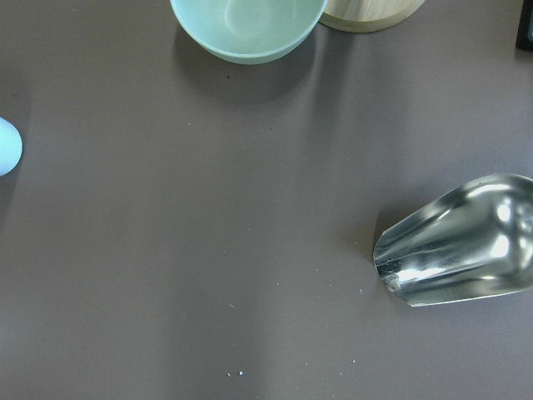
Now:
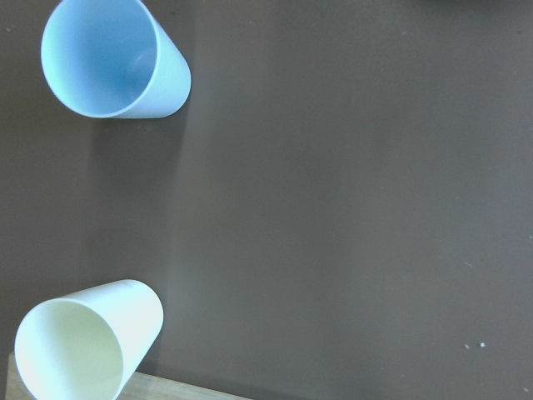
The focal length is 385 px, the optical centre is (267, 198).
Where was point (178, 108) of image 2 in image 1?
[9, 170]
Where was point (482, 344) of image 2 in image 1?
[241, 372]
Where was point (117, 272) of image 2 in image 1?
out of view
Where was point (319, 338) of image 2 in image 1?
[111, 368]
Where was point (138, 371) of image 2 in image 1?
out of view
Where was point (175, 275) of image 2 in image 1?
out of view
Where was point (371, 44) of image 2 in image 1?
[164, 131]
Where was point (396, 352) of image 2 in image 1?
[174, 379]
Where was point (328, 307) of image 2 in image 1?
[120, 341]
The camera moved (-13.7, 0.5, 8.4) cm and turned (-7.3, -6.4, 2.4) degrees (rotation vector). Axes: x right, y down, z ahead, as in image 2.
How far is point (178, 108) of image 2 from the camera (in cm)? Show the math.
In image 1: (9, 170)
Lens distortion: small
With the camera's turn undone = (9, 170) rotated by (7.3, 6.4, -2.4) degrees = (62, 133)
Disparity in x = 62 - 178 = -116 px
Pixels from centre = 62 - 267 = -205 px
Depth = (focal length · move right - pixels from centre · move ahead) / disparity = (385 · (-13.7) - (-205) · 8.4) / (-116) = (-5274.5 - (-1722)) / (-116) = -3552.5 / (-116) = 30.6 cm
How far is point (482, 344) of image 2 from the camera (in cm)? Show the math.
In image 1: (241, 372)
Lens distortion: small
With the camera's turn undone = (241, 372) rotated by (7.3, 6.4, -2.4) degrees = (290, 316)
Disparity in x = 290 - 482 = -192 px
Pixels from centre = 290 - 267 = 23 px
Depth = (focal length · move right - pixels from centre · move ahead) / disparity = (385 · (-13.7) - 23 · 8.4) / (-192) = (-5274.5 - 193.2) / (-192) = -5467.7 / (-192) = 28.5 cm
